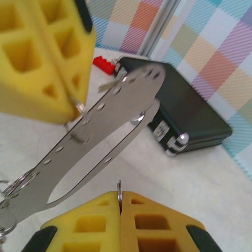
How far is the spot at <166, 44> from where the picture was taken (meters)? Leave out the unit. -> 0.785
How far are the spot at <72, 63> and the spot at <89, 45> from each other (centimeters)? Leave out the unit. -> 1.2
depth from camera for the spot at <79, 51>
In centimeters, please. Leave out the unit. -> 8.3
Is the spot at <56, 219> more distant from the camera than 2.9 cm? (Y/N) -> Y
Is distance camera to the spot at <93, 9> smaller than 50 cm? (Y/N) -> N
